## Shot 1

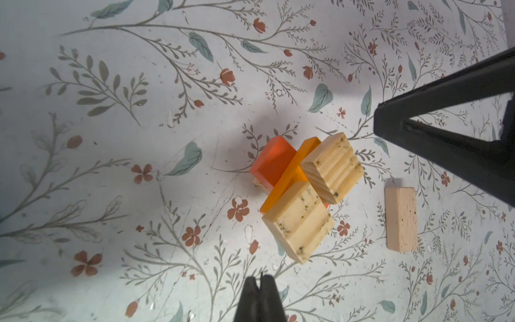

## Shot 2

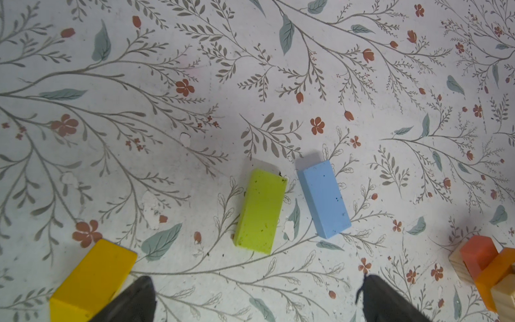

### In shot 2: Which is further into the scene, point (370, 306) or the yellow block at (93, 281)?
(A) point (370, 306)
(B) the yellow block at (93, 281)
(B)

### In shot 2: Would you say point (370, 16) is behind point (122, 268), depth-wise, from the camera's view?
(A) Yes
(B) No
(A)

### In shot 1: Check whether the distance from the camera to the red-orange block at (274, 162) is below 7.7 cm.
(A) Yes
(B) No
(B)

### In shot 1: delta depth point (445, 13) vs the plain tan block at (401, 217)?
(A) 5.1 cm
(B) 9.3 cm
(B)

